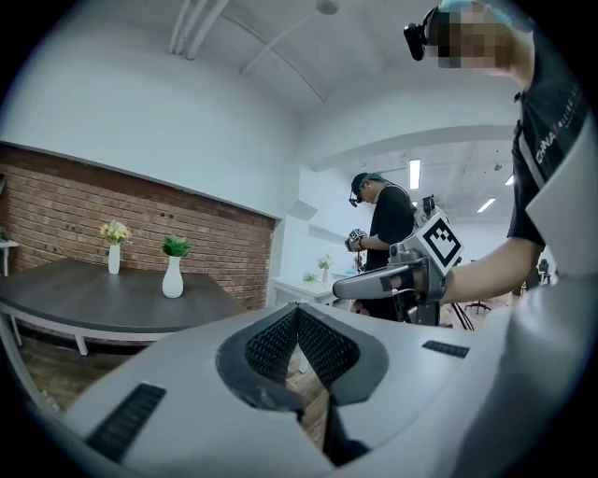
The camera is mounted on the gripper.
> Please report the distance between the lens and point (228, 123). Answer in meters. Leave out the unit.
1.080
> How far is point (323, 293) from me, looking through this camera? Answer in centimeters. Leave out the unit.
105.8
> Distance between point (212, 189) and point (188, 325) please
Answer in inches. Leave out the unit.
40.4
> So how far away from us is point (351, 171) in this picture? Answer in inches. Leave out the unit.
124.1
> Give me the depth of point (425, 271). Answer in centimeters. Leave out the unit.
14.0
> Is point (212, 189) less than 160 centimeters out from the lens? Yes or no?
Yes
